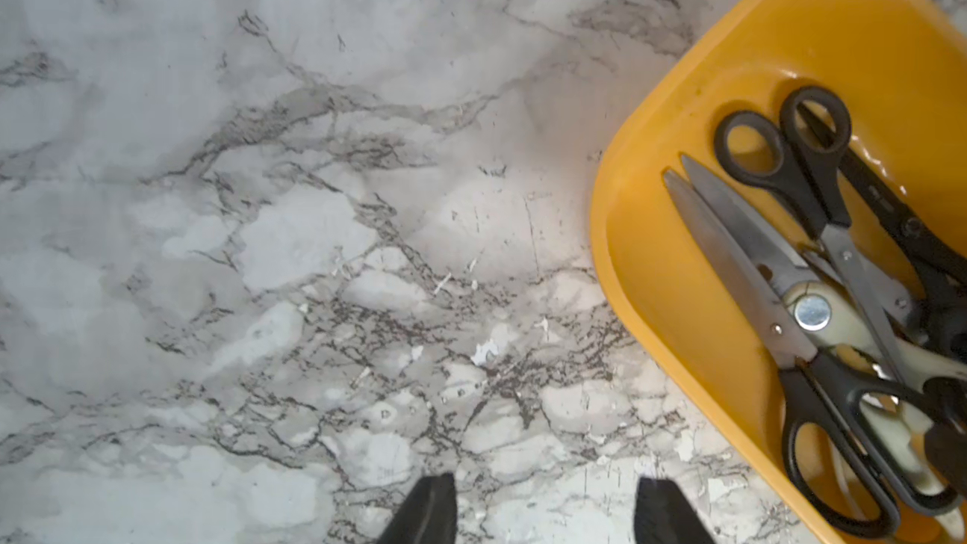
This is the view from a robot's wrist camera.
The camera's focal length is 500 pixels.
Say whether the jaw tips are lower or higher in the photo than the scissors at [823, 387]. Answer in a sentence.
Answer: In the photo, the jaw tips appear lower than the scissors at [823, 387].
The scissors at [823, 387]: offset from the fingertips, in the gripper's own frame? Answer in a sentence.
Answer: It's 121 mm to the right, 72 mm down and 101 mm forward.
